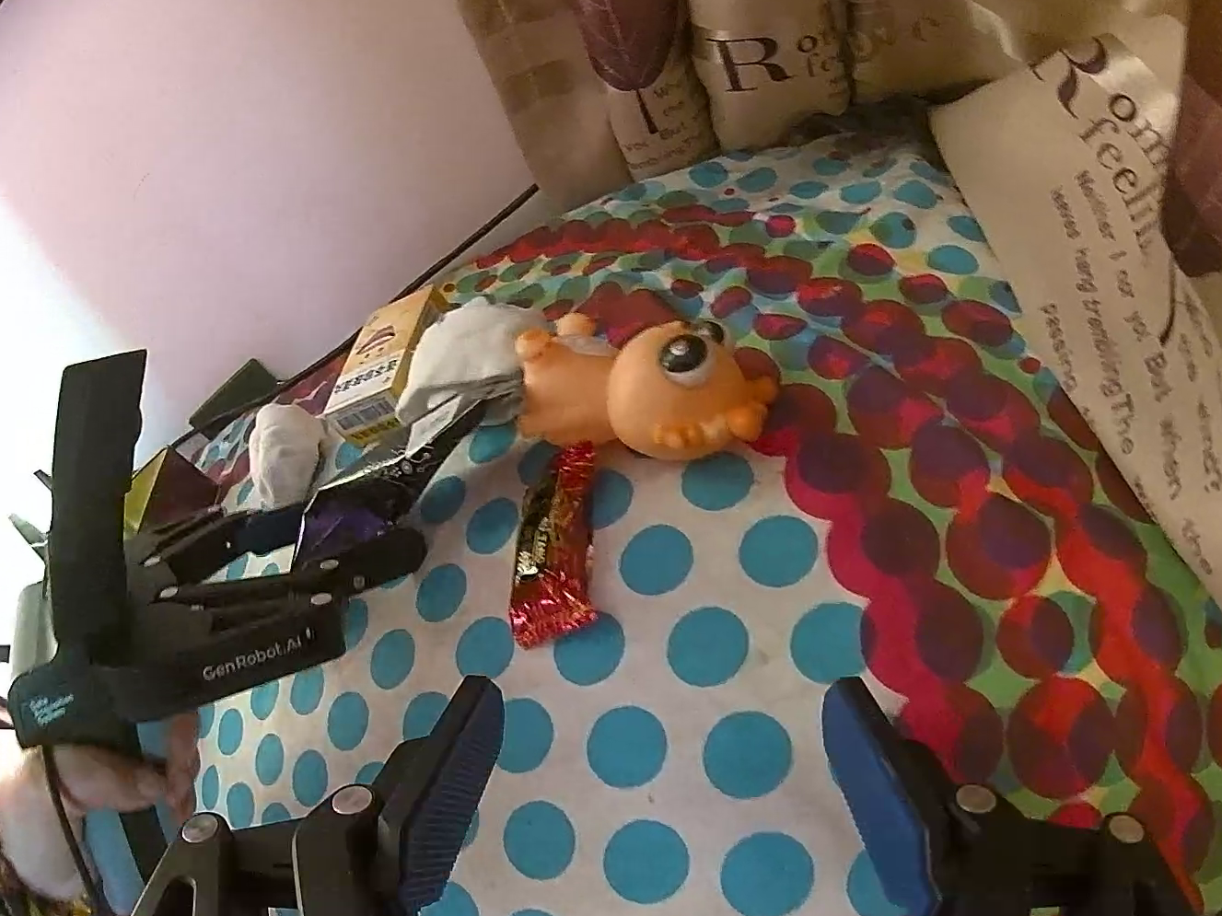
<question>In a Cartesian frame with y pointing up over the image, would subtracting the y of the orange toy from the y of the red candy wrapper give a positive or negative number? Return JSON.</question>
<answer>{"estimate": "negative"}</answer>
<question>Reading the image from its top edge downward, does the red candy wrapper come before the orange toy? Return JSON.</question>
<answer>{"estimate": "no"}</answer>
